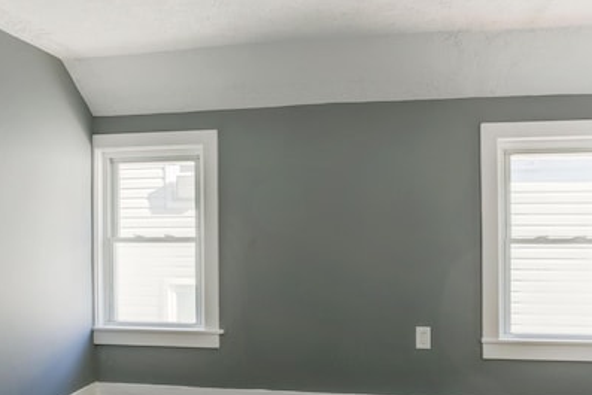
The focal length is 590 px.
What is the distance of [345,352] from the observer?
3644 millimetres

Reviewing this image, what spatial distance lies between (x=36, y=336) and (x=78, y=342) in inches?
19.4

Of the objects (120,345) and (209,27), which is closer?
(209,27)

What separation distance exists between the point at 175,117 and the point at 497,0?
2.00 meters

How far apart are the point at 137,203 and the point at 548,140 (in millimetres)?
2590

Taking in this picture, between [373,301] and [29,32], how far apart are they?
8.16 ft

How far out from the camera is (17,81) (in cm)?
308

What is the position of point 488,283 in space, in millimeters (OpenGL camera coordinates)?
(1139, -521, -3570)

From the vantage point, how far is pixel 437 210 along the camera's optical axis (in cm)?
363

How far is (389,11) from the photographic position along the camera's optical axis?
2.98 m

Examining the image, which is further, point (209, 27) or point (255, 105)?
point (255, 105)

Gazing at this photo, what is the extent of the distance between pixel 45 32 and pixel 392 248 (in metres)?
2.32

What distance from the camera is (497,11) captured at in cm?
304

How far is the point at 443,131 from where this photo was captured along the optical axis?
3662 millimetres

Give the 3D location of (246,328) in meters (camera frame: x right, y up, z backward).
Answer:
(-0.32, -0.85, -3.72)

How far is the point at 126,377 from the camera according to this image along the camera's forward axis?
12.4ft

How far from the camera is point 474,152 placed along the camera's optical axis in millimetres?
3629

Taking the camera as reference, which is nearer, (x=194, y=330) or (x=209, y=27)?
(x=209, y=27)

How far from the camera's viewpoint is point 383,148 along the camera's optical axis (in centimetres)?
369

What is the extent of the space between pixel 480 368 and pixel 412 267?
2.38ft

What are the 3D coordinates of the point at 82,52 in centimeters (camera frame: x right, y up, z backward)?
(-126, 85, -345)
